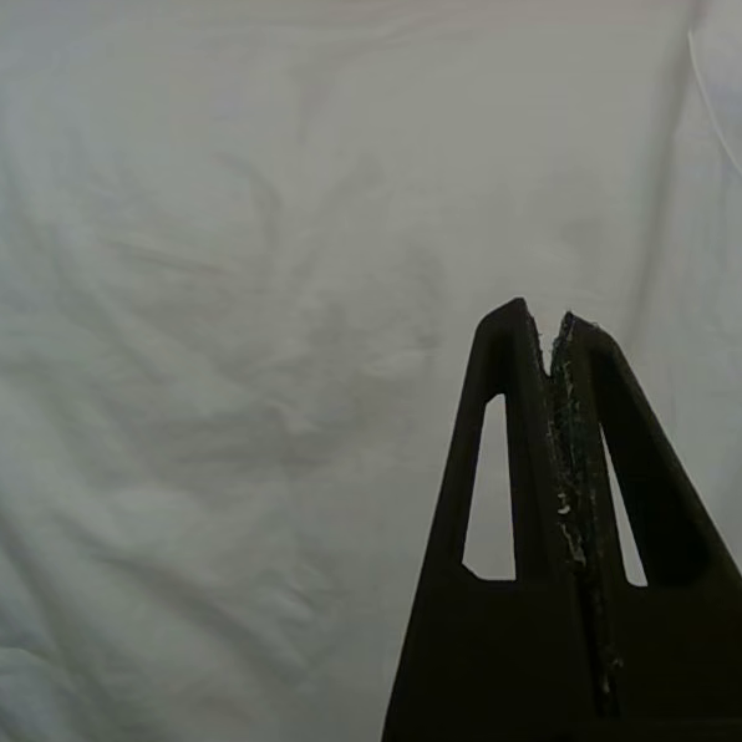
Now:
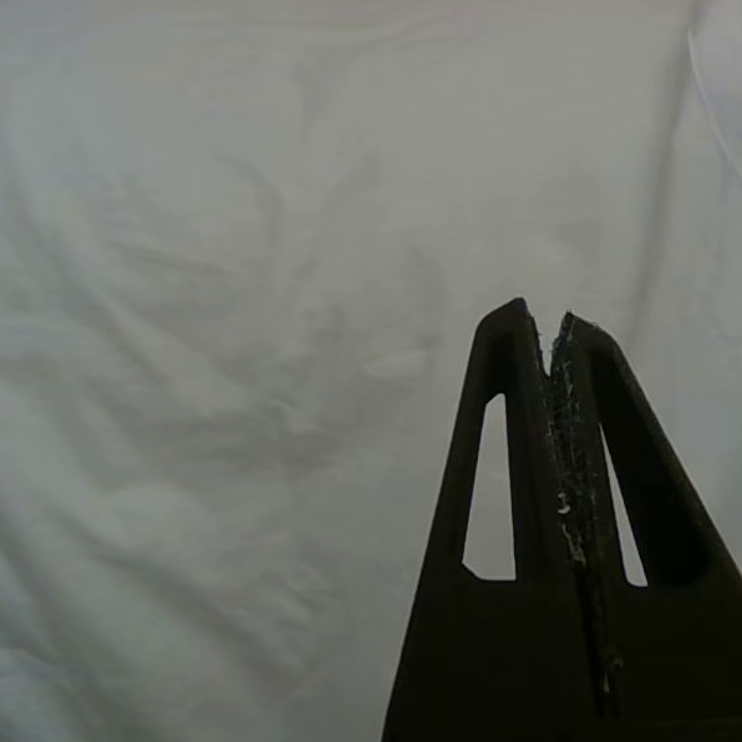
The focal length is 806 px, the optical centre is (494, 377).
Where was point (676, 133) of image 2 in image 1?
[676, 131]
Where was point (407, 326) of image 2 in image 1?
[406, 326]
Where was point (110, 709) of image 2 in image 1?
[112, 707]
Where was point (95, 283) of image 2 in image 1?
[94, 283]
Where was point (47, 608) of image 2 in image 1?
[49, 607]
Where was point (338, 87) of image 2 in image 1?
[336, 85]
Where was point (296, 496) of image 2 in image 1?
[296, 495]
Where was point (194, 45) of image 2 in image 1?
[192, 43]
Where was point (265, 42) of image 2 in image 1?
[263, 40]
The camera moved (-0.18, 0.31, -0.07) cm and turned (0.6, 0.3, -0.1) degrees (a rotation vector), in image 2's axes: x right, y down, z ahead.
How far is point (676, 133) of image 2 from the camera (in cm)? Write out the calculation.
Same point in image 1: (676, 131)
Lens distortion: small
Without the rotation = (676, 131) rotated by (-0.6, -0.3, 0.1) degrees = (671, 141)
Parallax in y = 141 - 133 = 8 px, too small to triangulate
Depth ≈ 30.6 cm
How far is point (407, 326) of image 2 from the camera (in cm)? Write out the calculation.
Same point in image 1: (406, 326)
Lens distortion: small
Without the rotation = (406, 326) rotated by (-0.6, -0.3, 0.1) degrees = (402, 334)
Parallax in y = 334 - 326 = 8 px, too small to triangulate
Depth ≈ 32.1 cm
